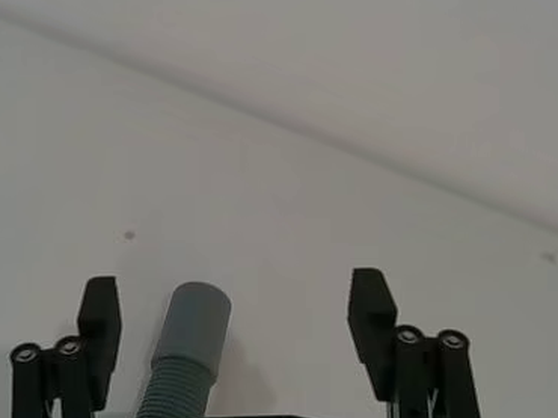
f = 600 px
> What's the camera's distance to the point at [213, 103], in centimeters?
Maybe 44 centimeters.
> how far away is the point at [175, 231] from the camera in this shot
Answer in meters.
It's about 0.34 meters away.
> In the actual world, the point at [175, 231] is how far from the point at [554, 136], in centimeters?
Close to 25 centimeters.
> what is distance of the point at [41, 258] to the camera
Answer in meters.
0.30 meters, roughly.
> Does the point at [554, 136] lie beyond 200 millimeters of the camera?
Yes.
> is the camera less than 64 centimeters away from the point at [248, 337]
Yes.
